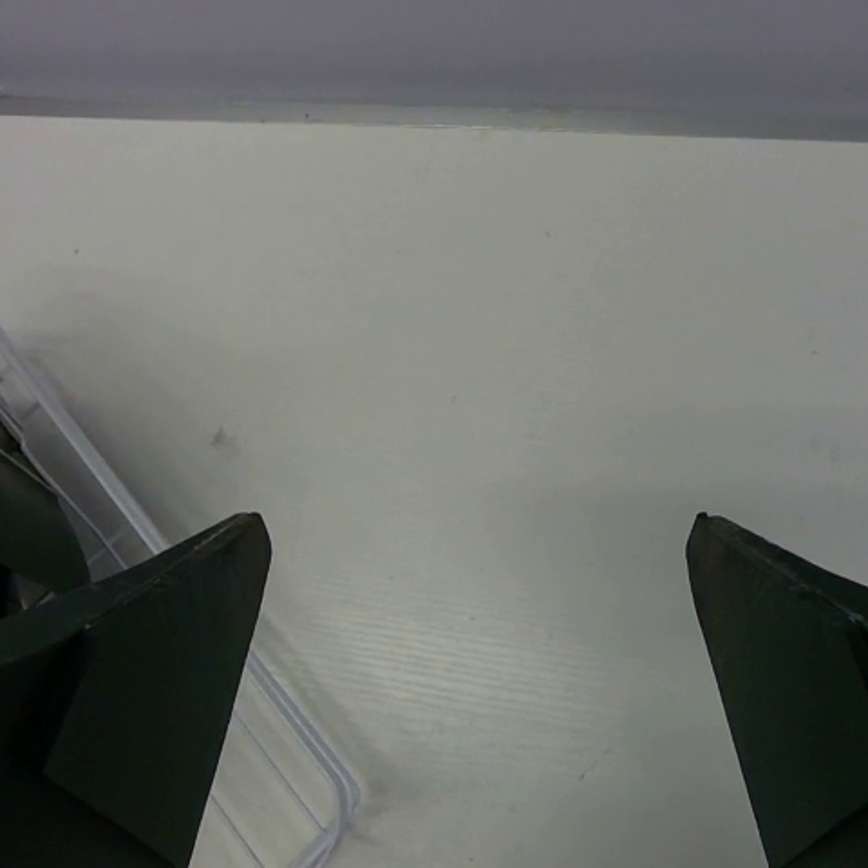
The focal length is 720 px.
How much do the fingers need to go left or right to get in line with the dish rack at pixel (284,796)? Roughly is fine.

91 mm to the left, roughly.

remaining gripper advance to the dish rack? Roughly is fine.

Around 8 mm forward.

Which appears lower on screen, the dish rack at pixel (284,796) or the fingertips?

The dish rack at pixel (284,796) is lower in the image.

